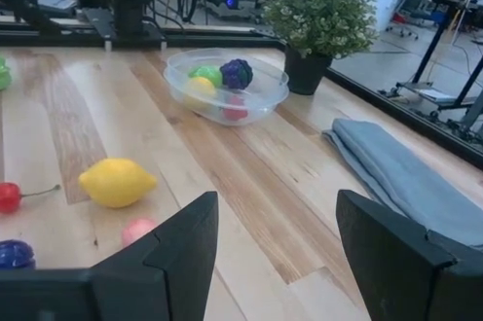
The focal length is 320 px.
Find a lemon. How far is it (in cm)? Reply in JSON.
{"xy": [116, 181], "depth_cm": 26.0}
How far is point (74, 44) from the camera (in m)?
0.563
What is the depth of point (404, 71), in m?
3.749
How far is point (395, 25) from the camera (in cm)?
434.3
